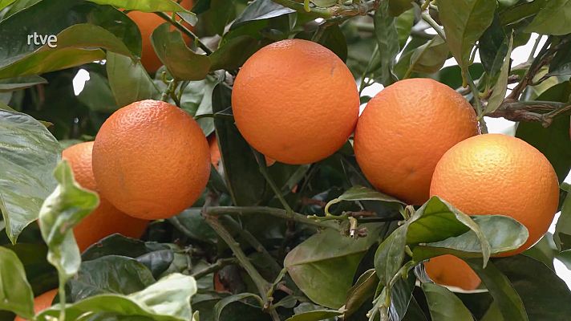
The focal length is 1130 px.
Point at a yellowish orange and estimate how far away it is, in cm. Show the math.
Position in the image: (411, 135)
Edge pixels: (372, 183), (447, 87)
Size in the image = √((447 − 372)² + (183 − 87)²) = 122 px
True size ≈ 7.5 cm
Depth = focal length × true size / size in the image = 1130 × 7.5 / 122 = 69.5 cm
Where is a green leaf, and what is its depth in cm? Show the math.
Position in the image: (236, 156)
Edge pixels: (216, 85), (252, 204)
Size in the image = √((252 − 216)² + (204 − 85)²) = 124 px
True size ≈ 8.9 cm
Depth = focal length × true size / size in the image = 1130 × 8.9 / 124 = 81.1 cm
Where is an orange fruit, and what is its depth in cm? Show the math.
Position in the image: (500, 182)
Edge pixels: (441, 160), (556, 205)
Size in the image = √((556 − 441)² + (205 − 160)²) = 123 px
True size ≈ 7.1 cm
Depth = focal length × true size / size in the image = 1130 × 7.1 / 123 = 65.2 cm
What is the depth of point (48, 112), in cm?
98.2
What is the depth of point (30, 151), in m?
0.688
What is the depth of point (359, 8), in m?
0.724
